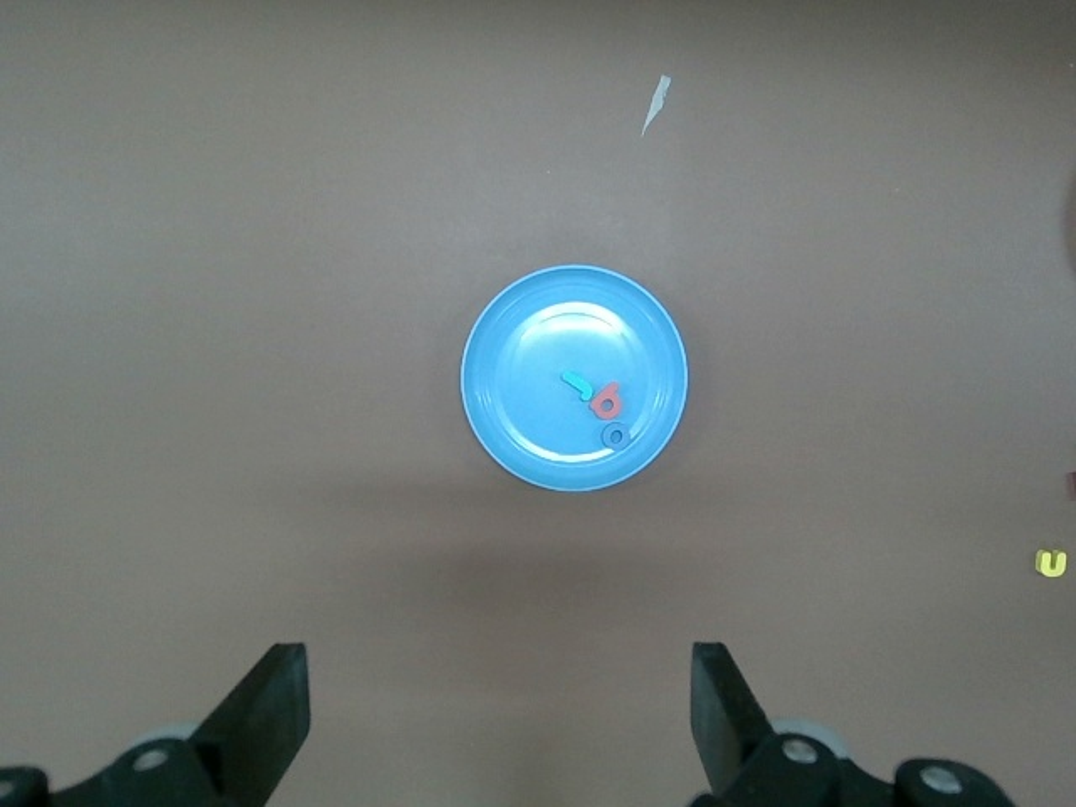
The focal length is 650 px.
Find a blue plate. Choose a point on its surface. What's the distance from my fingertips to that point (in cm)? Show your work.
Where the fingertips would meet: pixel (502, 657), depth ≈ 16.4 cm
Blue plate: pixel (522, 362), depth ≈ 58.2 cm
Forward = object depth - fingertip depth = 58.2 - 16.4 = 41.8 cm
Right of the fingertips ≈ -0.9 cm
Down from the fingertips ≈ -10.5 cm
Distance = √(forward² + right² + down²) = √(41.8² + (-0.9)² + (-10.5)²) = 43.1 cm
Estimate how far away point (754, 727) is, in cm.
11.4
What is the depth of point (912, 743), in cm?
62.5
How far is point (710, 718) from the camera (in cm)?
13.3
